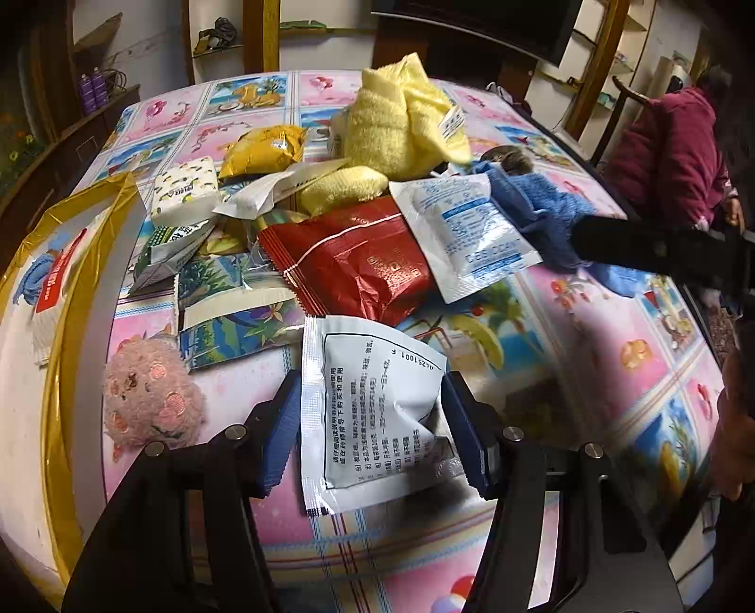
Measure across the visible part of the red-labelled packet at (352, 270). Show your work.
True span ≈ 6.8 cm
Edge pixels: (291, 286), (422, 253)
Span in pixels = √((422 − 291)² + (286 − 253)²) = 135 px
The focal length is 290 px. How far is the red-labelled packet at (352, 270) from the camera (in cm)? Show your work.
Distance = focal length × true span / span in pixels = 290 × 6.8 / 135 = 14.6 cm
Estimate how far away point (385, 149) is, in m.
0.163
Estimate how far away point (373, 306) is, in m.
0.130
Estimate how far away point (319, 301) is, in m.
0.133
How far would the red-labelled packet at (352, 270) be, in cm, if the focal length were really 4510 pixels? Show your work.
Distance = focal length × true span / span in pixels = 4510 × 6.8 / 135 = 227.2 cm
